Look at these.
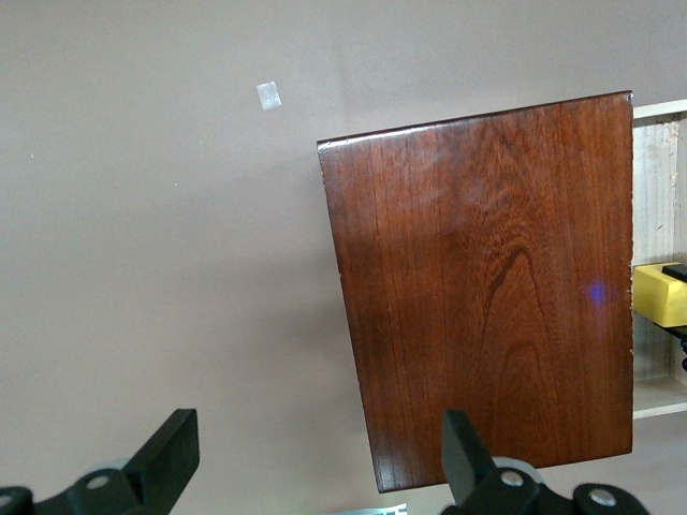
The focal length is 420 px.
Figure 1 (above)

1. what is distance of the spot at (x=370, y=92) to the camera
52 centimetres.
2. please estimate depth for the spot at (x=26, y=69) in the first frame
Depth: 51 centimetres.
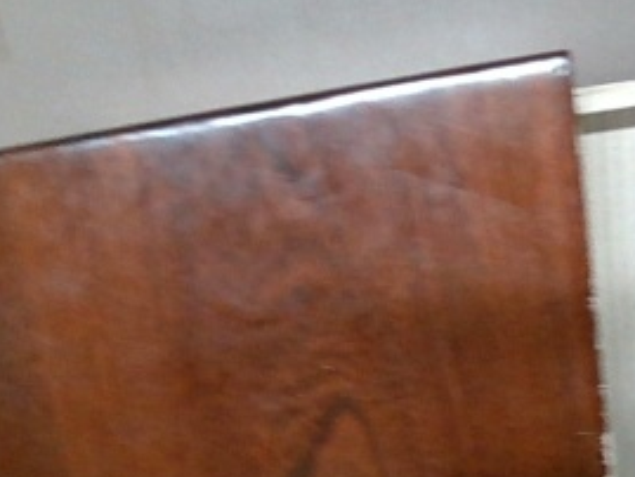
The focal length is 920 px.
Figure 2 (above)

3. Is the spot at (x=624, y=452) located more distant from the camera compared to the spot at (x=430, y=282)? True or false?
True.
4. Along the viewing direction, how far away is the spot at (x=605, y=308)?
Close to 42 centimetres.
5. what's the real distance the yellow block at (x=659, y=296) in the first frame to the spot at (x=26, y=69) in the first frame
I get 76 centimetres.
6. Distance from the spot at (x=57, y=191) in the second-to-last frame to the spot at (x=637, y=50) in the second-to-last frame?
Somewhere around 76 centimetres.
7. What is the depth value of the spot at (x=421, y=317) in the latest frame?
The depth is 34 centimetres.
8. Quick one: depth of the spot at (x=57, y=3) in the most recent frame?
Estimated at 57 centimetres.
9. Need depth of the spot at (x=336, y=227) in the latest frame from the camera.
Somewhere near 34 centimetres.
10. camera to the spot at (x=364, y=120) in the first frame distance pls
Roughly 53 centimetres.
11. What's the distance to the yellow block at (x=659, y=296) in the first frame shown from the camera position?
Looks like 41 centimetres.
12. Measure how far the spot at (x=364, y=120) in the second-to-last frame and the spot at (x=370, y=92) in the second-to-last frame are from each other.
I get 3 centimetres.
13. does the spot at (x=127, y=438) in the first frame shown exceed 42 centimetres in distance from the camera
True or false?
True.
